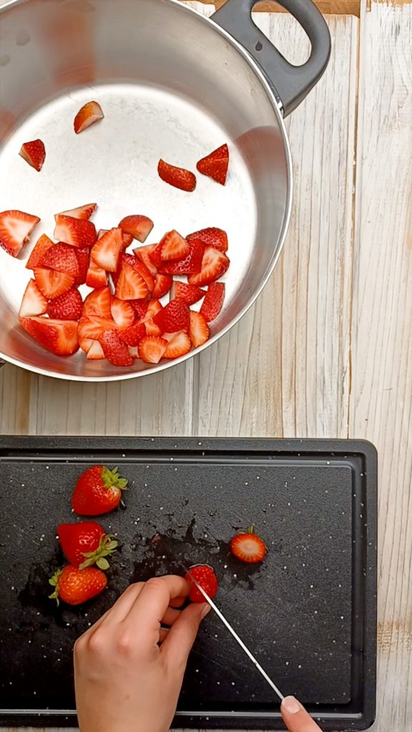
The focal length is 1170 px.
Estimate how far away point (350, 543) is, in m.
0.949
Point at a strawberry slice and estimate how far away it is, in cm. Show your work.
Pixel: (53, 334)
Edge pixels: (20, 320), (78, 344)
Span in the image = sqrt((78 - 20)^2 + (344 - 320)^2) = 63 px
Real span ≈ 5.0 cm
Distance from the camera = focal length * real span / span in the image = 1170 * 5.0 / 63 = 92.9 cm
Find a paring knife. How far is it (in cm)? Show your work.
Pixel: (236, 637)
Edge pixels: (186, 570), (283, 698)
Span in the image = sqrt((283 - 186)^2 + (698 - 570)^2) = 161 px
Real span ≈ 12.6 cm
Distance from the camera = focal length * real span / span in the image = 1170 * 12.6 / 161 = 91.6 cm
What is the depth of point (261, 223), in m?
0.948
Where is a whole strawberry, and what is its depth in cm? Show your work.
Pixel: (86, 544)
Edge pixels: (57, 531), (112, 553)
Span in the image = sqrt((112 - 57)^2 + (553 - 531)^2) = 59 px
Real span ≈ 4.7 cm
Distance from the camera = focal length * real span / span in the image = 1170 * 4.7 / 59 = 93.2 cm
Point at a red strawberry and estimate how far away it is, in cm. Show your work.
Pixel: (77, 584)
Edge pixels: (48, 596), (106, 579)
Span in the image = sqrt((106 - 48)^2 + (596 - 579)^2) = 60 px
Real span ≈ 4.8 cm
Distance from the camera = focal length * real span / span in the image = 1170 * 4.8 / 60 = 93.6 cm
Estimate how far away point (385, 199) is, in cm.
97.0
